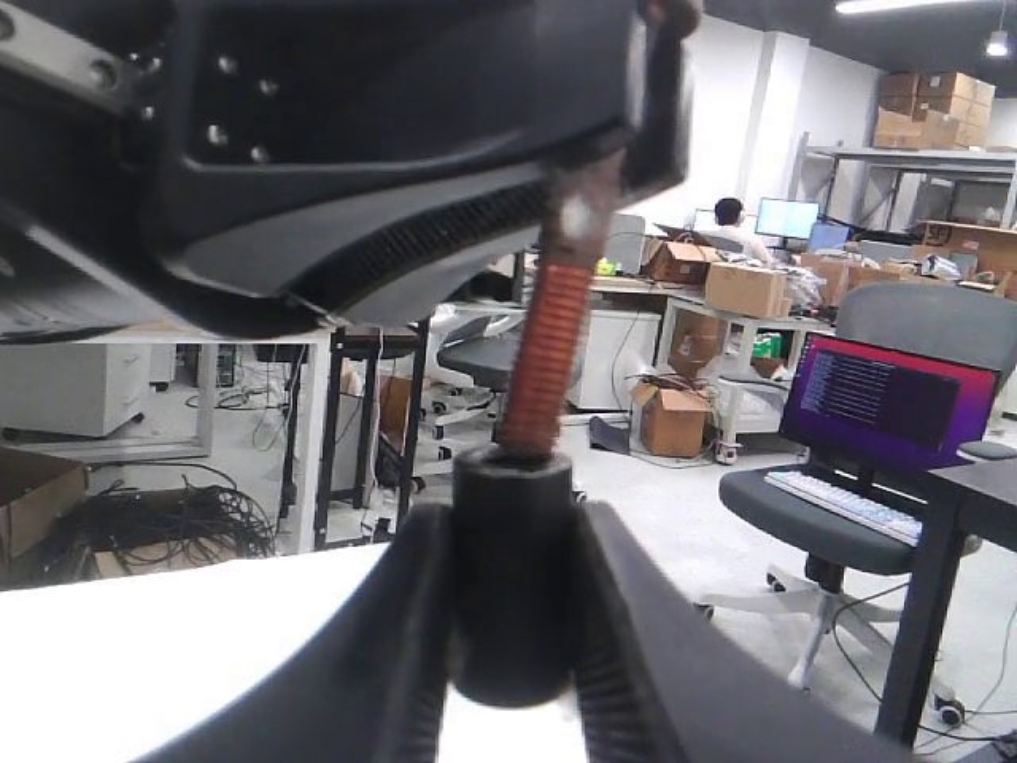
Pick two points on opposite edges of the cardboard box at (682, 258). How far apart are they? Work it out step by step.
Physical size ≈ 19.0 cm
Edges: (682, 244), (682, 283)
Apparent size = 283 − 244 = 39 px
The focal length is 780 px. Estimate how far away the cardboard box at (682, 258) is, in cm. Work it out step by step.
Depth = focal length × physical size ÷ apparent size = 780 × 19.0 ÷ 39 = 380.0 cm
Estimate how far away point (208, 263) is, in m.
0.123
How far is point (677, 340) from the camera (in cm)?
380.2
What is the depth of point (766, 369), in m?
3.682
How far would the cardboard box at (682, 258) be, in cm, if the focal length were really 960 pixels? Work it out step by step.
Depth = focal length × physical size ÷ apparent size = 960 × 19.0 ÷ 39 = 467.7 cm
